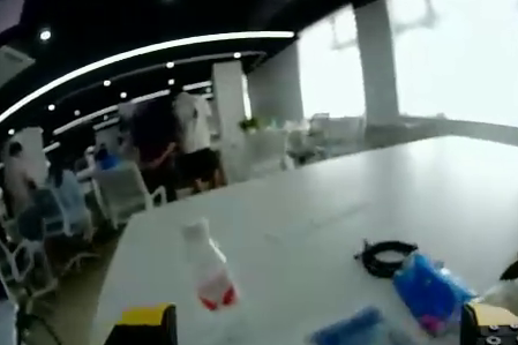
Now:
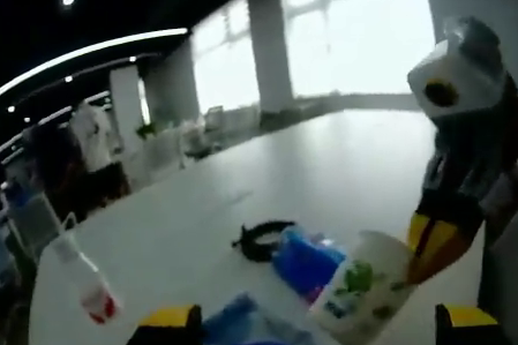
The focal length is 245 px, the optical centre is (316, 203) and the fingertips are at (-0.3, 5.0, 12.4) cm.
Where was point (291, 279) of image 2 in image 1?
[410, 299]
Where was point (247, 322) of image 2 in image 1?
[372, 333]
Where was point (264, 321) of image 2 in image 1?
[388, 334]
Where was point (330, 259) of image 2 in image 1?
[452, 287]
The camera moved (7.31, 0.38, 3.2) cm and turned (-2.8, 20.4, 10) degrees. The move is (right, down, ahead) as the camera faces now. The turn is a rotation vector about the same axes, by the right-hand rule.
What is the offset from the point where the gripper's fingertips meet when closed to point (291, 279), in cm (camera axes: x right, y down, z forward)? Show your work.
Match in image 1: (410, 299)
Lens distortion: too large to triangulate
Estimated depth ≈ 32.2 cm
Right of the camera ≈ -3.5 cm
Down from the camera ≈ 10.4 cm
Offset = (right, down, depth) - fingertips = (-3.5, 10.4, 32.2) - (-0.3, 5.0, 12.4) = (-3.2, 5.4, 19.8) cm
Would the fingertips close on that exact spot? no
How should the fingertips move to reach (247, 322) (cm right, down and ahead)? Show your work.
Match in image 1: (372, 333)
Lens distortion: too large to triangulate
Estimated depth ≈ 24.9 cm
Right of the camera ≈ -7.9 cm
Down from the camera ≈ 13.6 cm
Offset = (right, down, depth) - fingertips = (-7.9, 13.6, 24.9) - (-0.3, 5.0, 12.4) = (-7.6, 8.6, 12.5) cm
Would the fingertips close on that exact spot? no
